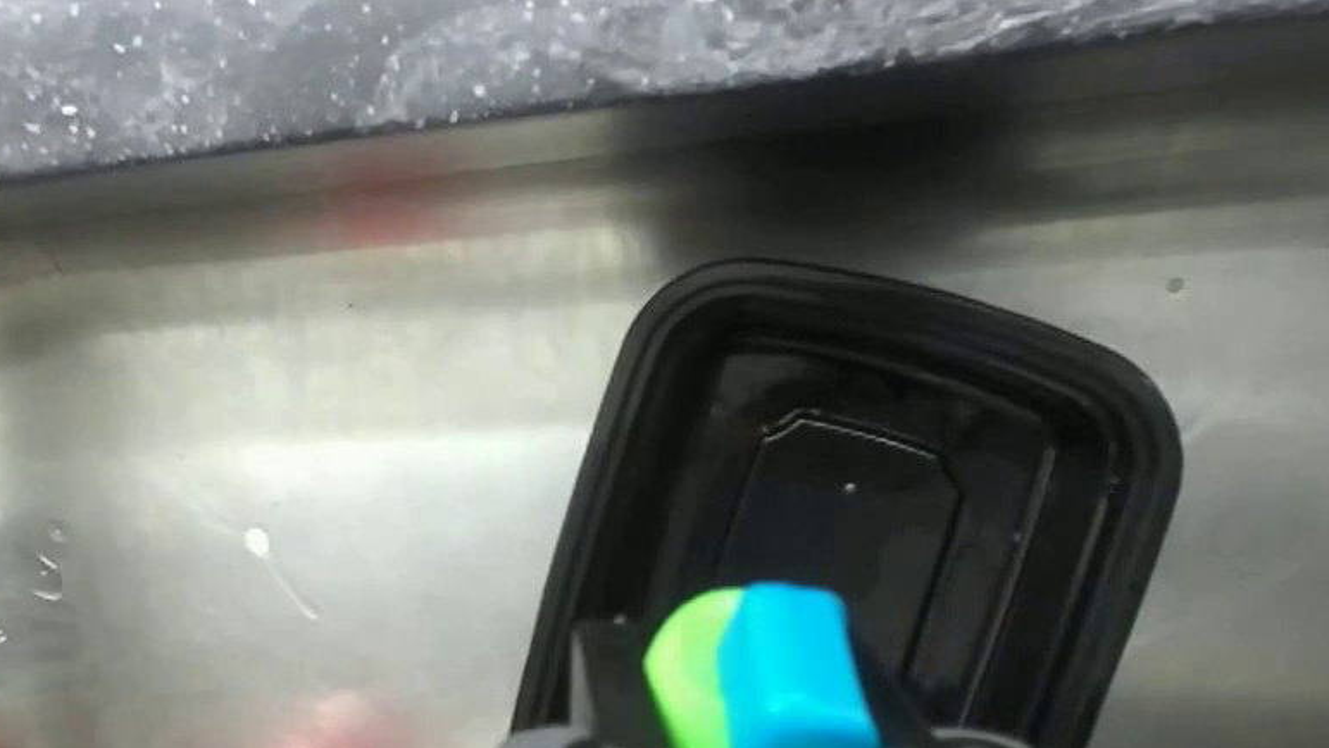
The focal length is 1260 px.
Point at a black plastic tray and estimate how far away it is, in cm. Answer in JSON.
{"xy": [867, 440], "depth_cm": 39.5}
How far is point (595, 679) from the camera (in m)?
0.149
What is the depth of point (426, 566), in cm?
44.1
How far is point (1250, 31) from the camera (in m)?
0.225
